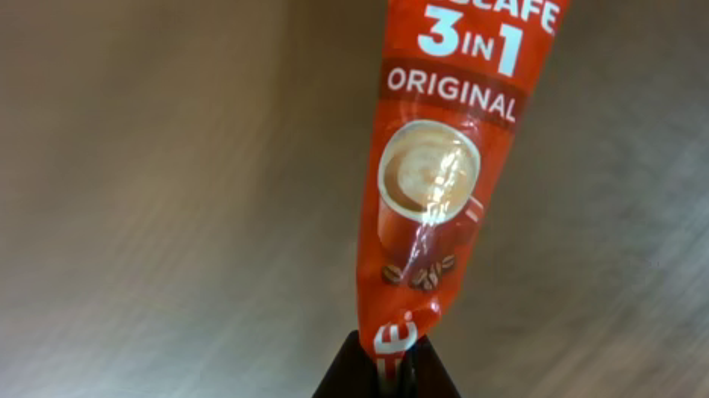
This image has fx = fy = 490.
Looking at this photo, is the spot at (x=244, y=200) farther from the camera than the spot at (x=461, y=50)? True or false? true
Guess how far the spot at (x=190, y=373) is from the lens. 13.4 cm
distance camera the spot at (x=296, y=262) 12.8 cm
